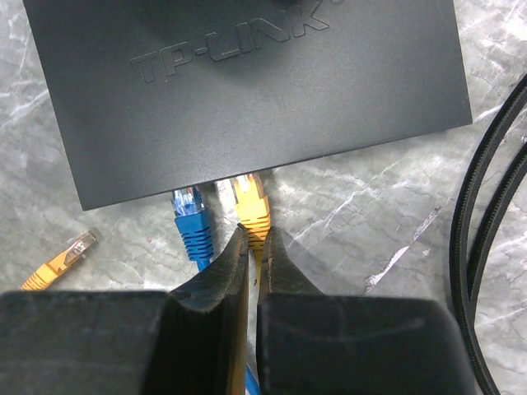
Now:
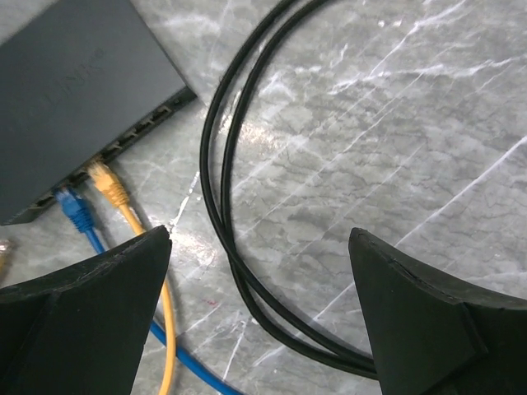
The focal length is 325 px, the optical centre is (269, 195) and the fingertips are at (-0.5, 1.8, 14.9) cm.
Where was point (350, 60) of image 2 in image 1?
out of view
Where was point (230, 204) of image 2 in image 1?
[482, 275]
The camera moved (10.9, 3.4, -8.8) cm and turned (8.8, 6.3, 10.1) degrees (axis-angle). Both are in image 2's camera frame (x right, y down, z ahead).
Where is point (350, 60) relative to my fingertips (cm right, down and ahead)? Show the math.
Same point in image 1: out of view, so can't triangulate
Depth: about 22.6 cm
Right of the camera = (x - centre x) * depth / focal length = (350 - 269) * 22.6 / 325 = 5.6 cm
Down from the camera = (y - centre y) * depth / focal length = (60 - 195) * 22.6 / 325 = -9.4 cm
From the fingertips = (right, down, depth) - fingertips = (5.6, -9.4, 22.6) - (-0.5, 1.8, 14.9) = (6.1, -11.2, 7.7) cm
Would the fingertips close on that exact spot? no
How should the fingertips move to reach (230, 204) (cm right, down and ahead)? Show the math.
Same point in image 1: (482, 275)
Lens distortion: small
With the camera's turn undone = (482, 275) rotated by (-8.8, -6.3, -10.1) degrees = (456, 287)
Shift in x = 456 - 230 = 226 px
Pixels from centre = 456 - 269 = 187 px
Depth = (focal length * move right - pixels from centre * move ahead) / shift = (325 * 10.9 - 187 * (-8.8)) / 226 = (3542.5 - (-1645.6)) / 226 = 5188.1 / 226 = 23.0 cm
Right of the camera = (x - centre x) * depth / focal length = (230 - 269) * 23.0 / 325 = -2.8 cm
Down from the camera = (y - centre y) * depth / focal length = (204 - 195) * 23.0 / 325 = 0.6 cm
From the fingertips = (right, down, depth) - fingertips = (-2.8, 0.6, 23.0) - (-0.5, 1.8, 14.9) = (-2.3, -1.2, 8.1) cm
Would the fingertips close on that exact spot? no
